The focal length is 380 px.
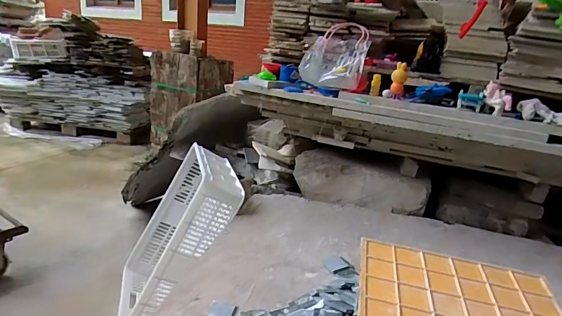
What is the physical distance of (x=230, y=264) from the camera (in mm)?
892

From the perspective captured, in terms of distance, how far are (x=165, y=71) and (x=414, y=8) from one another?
163.5 cm

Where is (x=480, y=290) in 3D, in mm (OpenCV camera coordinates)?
(330, 220, 626)

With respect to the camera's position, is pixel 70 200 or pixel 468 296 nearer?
pixel 468 296

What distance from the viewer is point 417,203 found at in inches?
47.03

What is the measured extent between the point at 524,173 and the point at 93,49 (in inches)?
101.43

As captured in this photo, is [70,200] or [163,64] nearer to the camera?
[70,200]

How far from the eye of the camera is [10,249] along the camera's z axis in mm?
1659

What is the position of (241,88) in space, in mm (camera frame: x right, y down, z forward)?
(-118, -210, 1134)

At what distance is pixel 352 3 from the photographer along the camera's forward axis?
3.527ft

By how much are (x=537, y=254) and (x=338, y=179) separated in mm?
631

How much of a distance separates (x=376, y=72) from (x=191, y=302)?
28.89 inches

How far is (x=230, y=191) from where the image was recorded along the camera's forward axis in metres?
1.102

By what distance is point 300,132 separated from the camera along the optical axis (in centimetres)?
126.4

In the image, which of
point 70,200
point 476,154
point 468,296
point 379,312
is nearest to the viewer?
point 379,312

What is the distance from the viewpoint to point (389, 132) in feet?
3.464

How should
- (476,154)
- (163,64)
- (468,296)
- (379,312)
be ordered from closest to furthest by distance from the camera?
(379,312), (468,296), (476,154), (163,64)

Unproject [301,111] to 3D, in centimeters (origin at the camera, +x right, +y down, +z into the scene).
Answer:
(5.7, -13.3, 107.5)

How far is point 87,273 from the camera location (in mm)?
1556

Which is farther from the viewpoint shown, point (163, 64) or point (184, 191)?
point (163, 64)

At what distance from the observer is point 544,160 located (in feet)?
3.137

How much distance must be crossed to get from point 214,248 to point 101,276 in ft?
3.001

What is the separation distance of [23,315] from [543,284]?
1.543 metres
